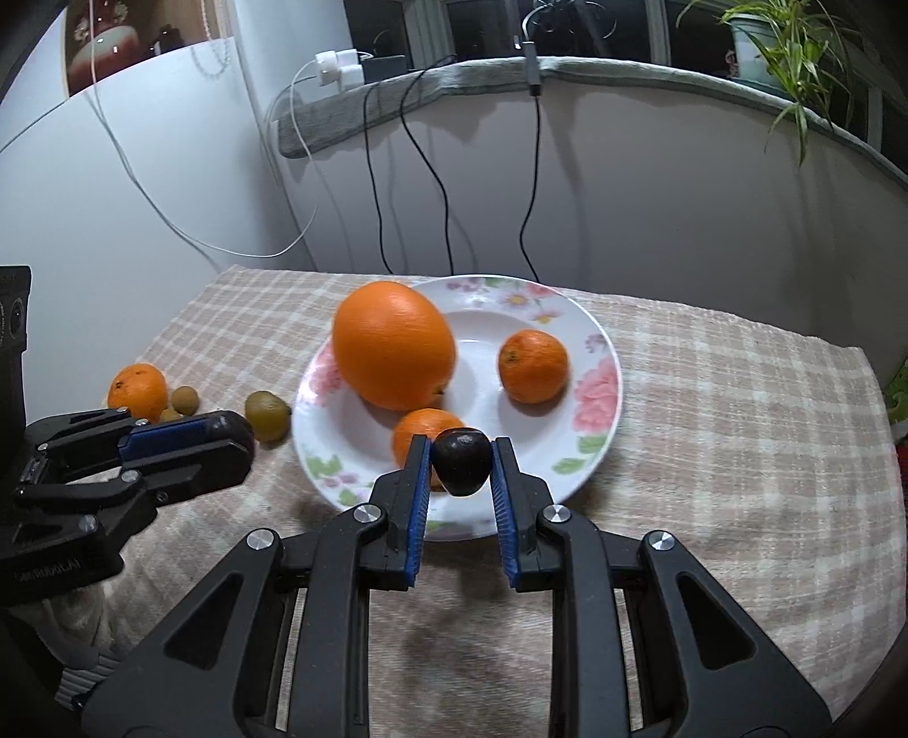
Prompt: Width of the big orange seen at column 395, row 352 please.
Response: 72 mm

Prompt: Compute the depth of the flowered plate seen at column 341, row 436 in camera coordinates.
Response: 179 mm

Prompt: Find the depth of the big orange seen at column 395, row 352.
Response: 166 mm

